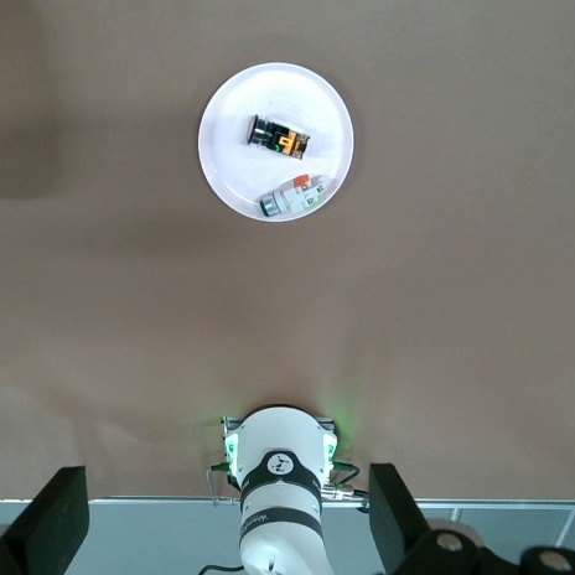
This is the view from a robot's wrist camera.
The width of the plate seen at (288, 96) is 18.3 centimetres.
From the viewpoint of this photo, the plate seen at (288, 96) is 55.0 centimetres away.
